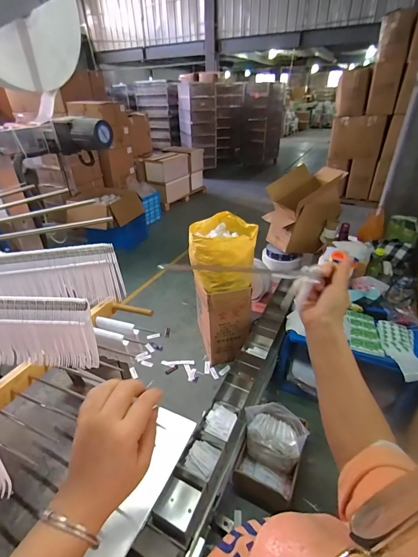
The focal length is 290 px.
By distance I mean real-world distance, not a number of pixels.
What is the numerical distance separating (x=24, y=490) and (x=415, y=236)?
89.72 inches

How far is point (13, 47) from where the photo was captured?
29.94 inches

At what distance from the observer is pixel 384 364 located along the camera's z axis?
52.32 inches

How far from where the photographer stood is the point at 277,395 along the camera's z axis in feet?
5.519

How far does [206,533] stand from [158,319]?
1.310m

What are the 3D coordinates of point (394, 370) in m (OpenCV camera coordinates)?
(0.839, 0.415, 1.309)

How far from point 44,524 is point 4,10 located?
0.891 m

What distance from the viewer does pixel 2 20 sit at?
1.993ft

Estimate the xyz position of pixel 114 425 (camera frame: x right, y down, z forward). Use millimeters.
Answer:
(-91, 143, 280)

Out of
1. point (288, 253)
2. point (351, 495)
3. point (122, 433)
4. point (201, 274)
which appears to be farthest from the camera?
point (288, 253)

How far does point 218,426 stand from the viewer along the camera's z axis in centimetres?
114.7

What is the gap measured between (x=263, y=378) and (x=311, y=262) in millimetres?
1136

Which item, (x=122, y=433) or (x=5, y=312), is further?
(x=122, y=433)

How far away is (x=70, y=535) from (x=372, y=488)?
33.1 centimetres

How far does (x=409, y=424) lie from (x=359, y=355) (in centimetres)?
39.8

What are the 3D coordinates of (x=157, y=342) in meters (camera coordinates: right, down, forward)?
(-0.360, 0.442, 2.010)

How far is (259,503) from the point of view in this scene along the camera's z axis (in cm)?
118.3

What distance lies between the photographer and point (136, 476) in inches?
11.09

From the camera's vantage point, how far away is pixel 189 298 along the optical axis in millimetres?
2314

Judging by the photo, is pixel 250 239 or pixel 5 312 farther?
pixel 250 239

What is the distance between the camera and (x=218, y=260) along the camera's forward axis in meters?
1.459

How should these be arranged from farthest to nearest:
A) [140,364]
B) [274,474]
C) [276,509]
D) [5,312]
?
[140,364] → [274,474] → [276,509] → [5,312]
